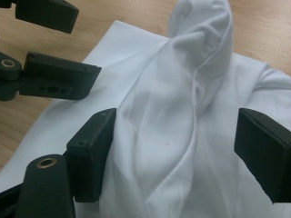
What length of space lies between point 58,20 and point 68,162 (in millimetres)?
142

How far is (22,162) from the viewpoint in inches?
4.74

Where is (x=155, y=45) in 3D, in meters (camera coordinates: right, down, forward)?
(0.008, -0.054, 0.165)

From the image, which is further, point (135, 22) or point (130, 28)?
point (135, 22)

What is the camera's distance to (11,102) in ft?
0.547

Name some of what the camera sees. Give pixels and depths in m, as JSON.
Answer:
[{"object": "white cloth", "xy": [182, 132], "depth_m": 0.081}]

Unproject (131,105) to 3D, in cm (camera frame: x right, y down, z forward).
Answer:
(-0.6, -0.1, 8.6)

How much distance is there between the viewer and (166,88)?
0.275 feet

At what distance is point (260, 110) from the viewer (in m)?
0.130

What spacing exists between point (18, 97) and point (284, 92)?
206 mm

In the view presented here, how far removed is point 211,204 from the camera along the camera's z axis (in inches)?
4.31

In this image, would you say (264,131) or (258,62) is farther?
(258,62)

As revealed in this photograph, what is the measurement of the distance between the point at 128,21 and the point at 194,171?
154 millimetres

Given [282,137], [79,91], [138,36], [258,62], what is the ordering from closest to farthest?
[282,137], [79,91], [258,62], [138,36]

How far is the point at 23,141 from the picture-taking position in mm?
145

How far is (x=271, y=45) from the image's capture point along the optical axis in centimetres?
15.9

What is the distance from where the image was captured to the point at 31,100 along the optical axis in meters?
0.165

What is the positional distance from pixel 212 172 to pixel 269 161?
52mm
